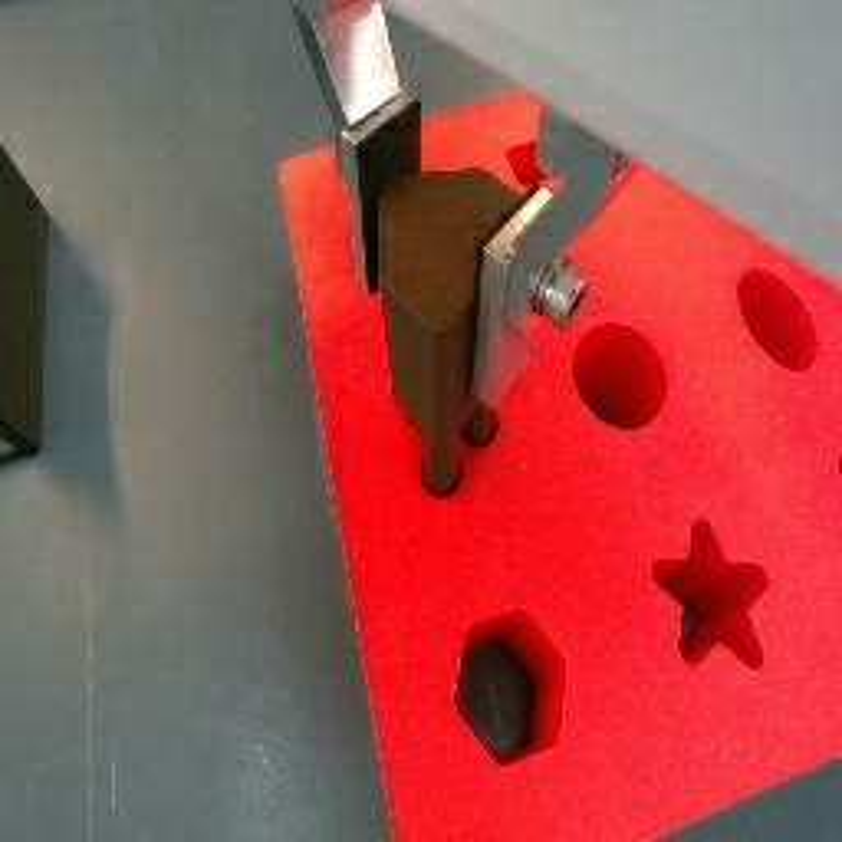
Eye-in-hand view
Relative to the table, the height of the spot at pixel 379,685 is 0.05 m.
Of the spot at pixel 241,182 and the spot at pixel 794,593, the spot at pixel 794,593 is higher.
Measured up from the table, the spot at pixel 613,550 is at 0.05 m.
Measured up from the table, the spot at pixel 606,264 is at 0.05 m.
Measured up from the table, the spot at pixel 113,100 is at 0.00 m.
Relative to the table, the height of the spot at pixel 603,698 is 0.05 m.
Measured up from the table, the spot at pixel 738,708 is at 0.05 m.
